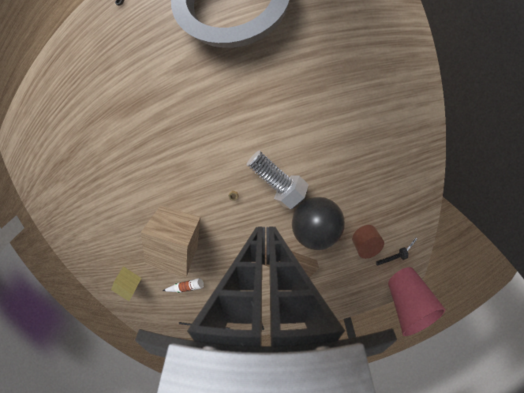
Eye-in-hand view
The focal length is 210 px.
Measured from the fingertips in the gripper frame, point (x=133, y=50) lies 14 cm left, 14 cm up and 11 cm forward.
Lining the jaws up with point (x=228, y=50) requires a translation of 3 cm left and 12 cm up.
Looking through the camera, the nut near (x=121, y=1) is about 12 cm away.
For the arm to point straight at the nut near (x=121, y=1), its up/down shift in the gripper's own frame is 20 cm up.
